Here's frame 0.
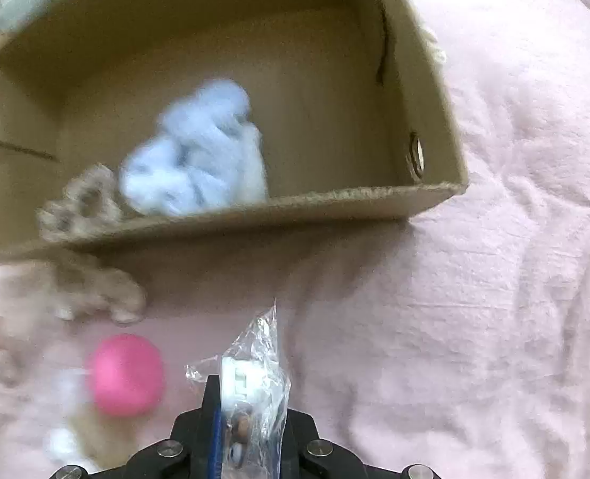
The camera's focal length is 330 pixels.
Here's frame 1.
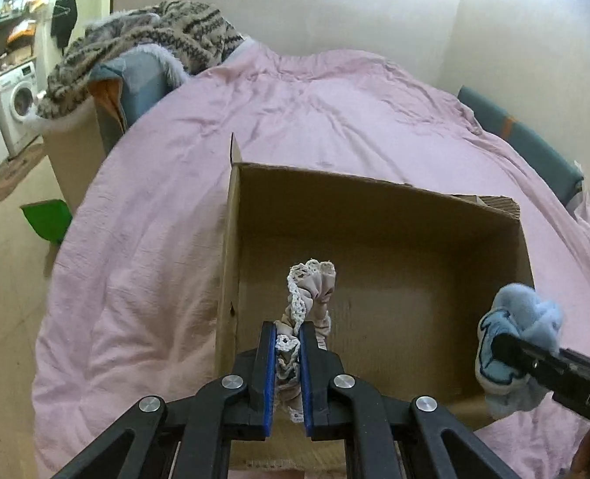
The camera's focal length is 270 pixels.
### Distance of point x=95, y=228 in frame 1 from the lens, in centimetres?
25.9

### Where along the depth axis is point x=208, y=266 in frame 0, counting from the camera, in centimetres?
19.1

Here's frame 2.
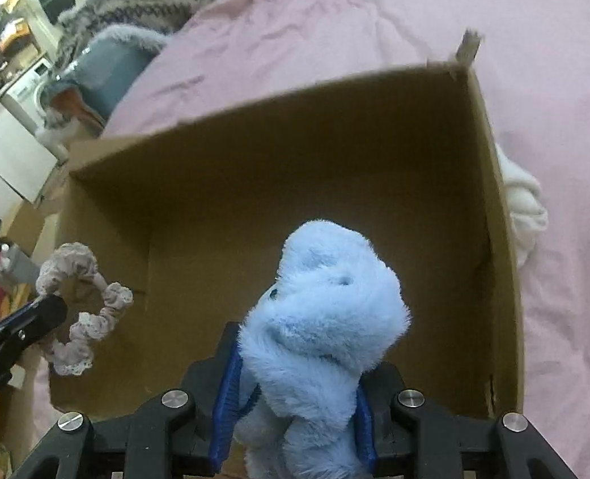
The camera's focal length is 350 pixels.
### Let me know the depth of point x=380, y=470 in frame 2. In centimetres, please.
6.5

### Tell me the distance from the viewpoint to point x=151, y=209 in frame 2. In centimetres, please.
31.3

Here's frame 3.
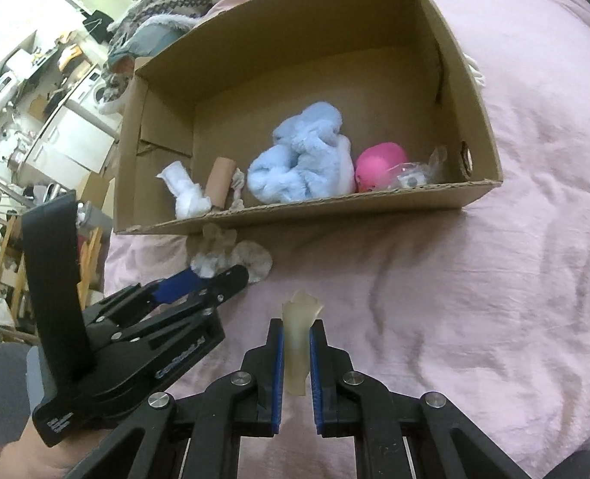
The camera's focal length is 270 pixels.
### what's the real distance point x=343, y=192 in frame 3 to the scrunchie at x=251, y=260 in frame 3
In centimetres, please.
8.7

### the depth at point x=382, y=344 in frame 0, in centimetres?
14.8

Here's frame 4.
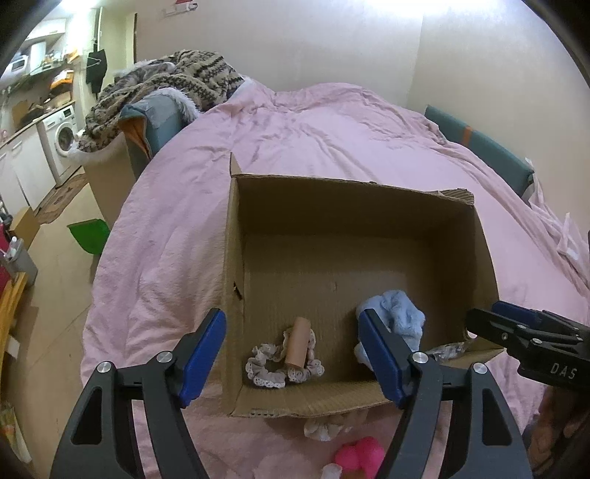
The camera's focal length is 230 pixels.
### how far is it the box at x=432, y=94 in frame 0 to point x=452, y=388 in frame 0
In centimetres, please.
12.7

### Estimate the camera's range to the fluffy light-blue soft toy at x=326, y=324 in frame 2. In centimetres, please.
8.0

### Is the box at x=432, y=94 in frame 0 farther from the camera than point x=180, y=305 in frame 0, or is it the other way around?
point x=180, y=305 in frame 0

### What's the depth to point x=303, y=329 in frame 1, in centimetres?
11.3

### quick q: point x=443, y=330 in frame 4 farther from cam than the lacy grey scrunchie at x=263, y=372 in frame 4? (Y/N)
Y

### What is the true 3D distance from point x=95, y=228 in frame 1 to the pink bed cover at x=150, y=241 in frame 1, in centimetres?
7.6

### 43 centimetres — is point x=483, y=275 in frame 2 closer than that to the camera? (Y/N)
Y

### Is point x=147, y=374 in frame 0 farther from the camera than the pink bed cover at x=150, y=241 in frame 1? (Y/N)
N

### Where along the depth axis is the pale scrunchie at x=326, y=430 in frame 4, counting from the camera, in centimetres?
14.8

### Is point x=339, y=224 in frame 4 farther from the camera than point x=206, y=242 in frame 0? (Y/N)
Y

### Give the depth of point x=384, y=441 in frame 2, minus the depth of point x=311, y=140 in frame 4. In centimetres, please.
-68.7

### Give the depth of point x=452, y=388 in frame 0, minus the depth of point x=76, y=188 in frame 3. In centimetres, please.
-160.5

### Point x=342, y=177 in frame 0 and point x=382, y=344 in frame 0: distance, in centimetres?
10.0

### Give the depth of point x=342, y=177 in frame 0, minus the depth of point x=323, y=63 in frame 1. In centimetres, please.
-97.0

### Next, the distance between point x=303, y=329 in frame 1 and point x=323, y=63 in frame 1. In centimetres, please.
142.1

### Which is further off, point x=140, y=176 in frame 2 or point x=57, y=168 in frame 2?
point x=57, y=168 in frame 2

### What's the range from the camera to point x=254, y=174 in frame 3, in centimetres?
20.3

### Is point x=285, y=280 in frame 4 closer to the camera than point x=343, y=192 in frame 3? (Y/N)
N

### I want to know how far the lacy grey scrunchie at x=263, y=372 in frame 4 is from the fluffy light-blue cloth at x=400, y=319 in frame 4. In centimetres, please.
14.7

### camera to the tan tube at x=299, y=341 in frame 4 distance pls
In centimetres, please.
21.0

